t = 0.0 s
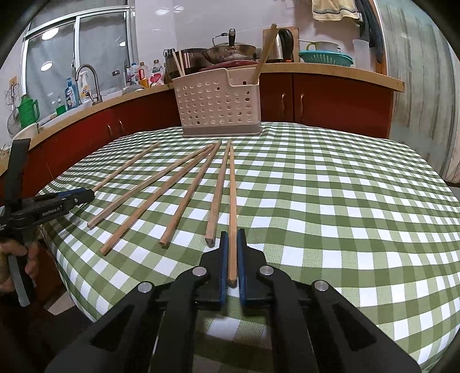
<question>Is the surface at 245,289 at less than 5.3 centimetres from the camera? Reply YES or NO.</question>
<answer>NO</answer>
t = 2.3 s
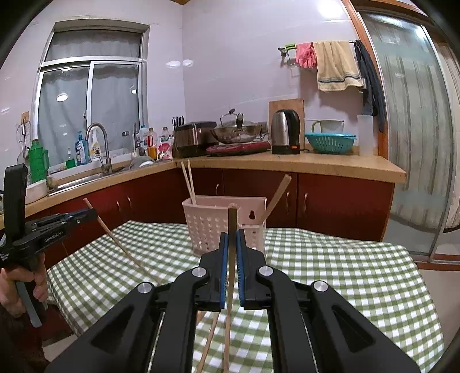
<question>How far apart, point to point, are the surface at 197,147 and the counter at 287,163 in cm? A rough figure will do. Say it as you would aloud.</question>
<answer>sixty-eight centimetres</answer>
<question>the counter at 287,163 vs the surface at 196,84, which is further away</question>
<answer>the surface at 196,84</answer>
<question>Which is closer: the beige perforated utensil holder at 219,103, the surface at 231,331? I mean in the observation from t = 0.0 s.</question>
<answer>the surface at 231,331</answer>
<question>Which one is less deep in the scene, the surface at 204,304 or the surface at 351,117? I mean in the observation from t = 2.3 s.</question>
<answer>the surface at 204,304</answer>
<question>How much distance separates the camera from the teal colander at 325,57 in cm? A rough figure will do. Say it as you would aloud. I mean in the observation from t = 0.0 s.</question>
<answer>fifty-six centimetres</answer>
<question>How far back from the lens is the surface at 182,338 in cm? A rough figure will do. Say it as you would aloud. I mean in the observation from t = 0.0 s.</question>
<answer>four centimetres</answer>
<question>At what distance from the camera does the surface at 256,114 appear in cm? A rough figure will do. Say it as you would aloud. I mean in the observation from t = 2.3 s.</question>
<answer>one hundred twenty-three centimetres</answer>
